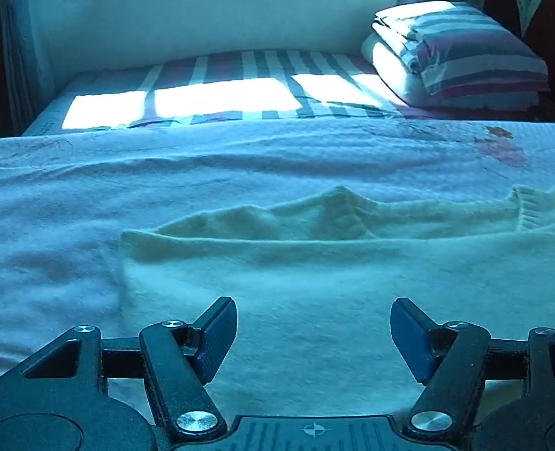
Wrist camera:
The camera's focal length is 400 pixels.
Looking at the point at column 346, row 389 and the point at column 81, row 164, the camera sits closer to the point at column 346, row 389.
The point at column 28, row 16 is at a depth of 1.357 m.
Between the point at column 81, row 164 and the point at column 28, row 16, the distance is 1.652 m.
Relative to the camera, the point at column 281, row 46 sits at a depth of 1.730 m.
